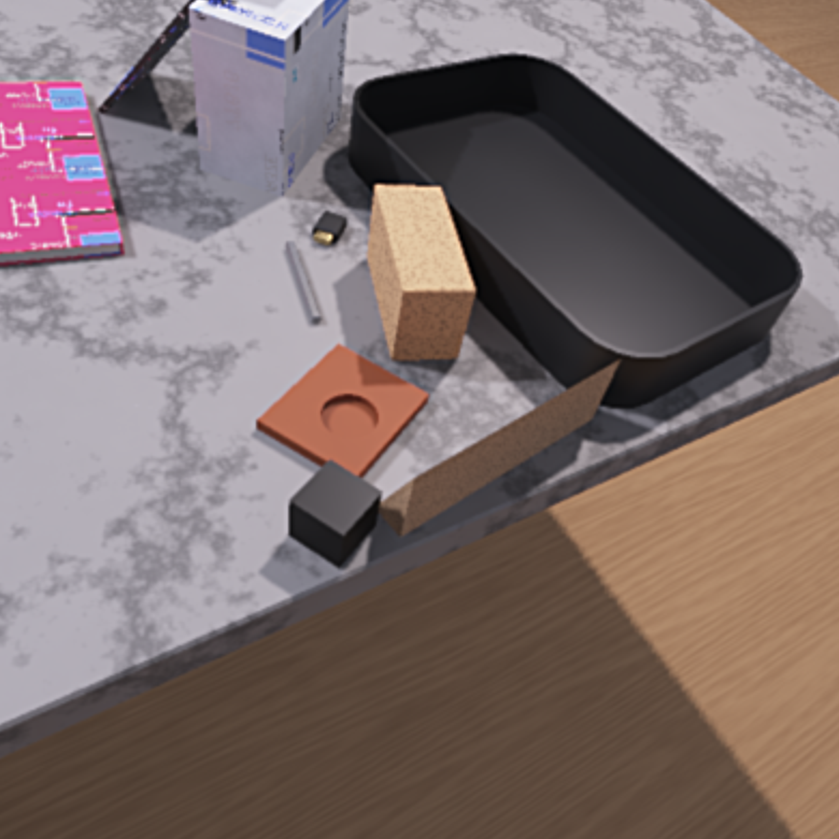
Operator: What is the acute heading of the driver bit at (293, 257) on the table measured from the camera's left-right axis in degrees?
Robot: 72 degrees.
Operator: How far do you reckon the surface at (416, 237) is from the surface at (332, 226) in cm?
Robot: 9.7 centimetres.
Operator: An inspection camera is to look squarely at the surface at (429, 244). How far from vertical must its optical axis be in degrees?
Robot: 0 degrees.
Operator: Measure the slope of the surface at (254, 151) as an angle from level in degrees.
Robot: 90 degrees.
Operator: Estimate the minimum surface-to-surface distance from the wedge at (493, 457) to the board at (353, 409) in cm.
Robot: 1.6 centimetres.
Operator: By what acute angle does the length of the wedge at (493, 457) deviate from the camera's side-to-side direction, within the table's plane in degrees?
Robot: 39 degrees.
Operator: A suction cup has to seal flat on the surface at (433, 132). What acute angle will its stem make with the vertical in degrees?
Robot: 0 degrees.
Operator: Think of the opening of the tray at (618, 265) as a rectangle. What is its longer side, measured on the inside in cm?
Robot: 31.8 centimetres.
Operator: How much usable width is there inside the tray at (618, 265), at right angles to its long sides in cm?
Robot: 20.4 centimetres.
